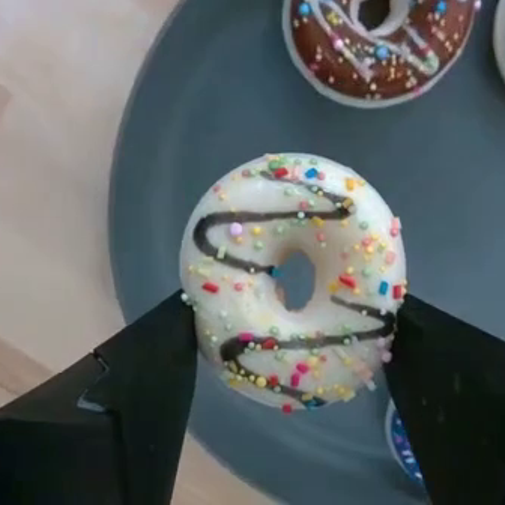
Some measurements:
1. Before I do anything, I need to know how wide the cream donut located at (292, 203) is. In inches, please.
My estimate is 1.7 inches.
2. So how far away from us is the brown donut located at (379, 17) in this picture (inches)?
Somewhere near 5.1 inches.
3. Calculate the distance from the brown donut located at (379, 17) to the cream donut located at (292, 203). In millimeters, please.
I'd say 70 millimeters.
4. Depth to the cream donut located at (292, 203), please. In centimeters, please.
Roughly 9.1 centimeters.
